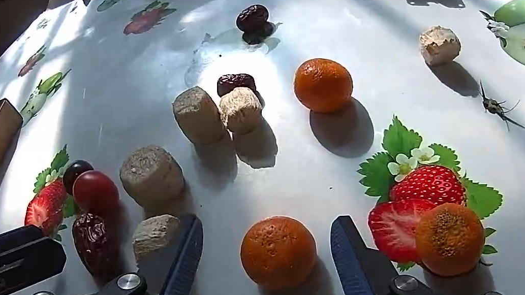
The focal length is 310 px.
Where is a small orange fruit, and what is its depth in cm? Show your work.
Position in the image: (279, 251)
Opposite edges: (240, 252), (316, 252)
Size in pixels = 316 - 240 = 76 px
Physical size ≈ 3.2 cm
Distance from the camera = focal length · physical size / size in pixels = 310 · 3.2 / 76 = 13.1 cm
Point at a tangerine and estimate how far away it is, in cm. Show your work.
Position in the image: (324, 86)
Opposite edges: (294, 85), (352, 85)
Size in pixels = 352 - 294 = 58 px
Physical size ≈ 3.4 cm
Distance from the camera = focal length · physical size / size in pixels = 310 · 3.4 / 58 = 18.2 cm
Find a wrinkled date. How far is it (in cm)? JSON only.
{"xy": [95, 244], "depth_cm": 14.7}
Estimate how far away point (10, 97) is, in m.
0.364
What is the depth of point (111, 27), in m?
0.373
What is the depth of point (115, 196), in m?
0.177
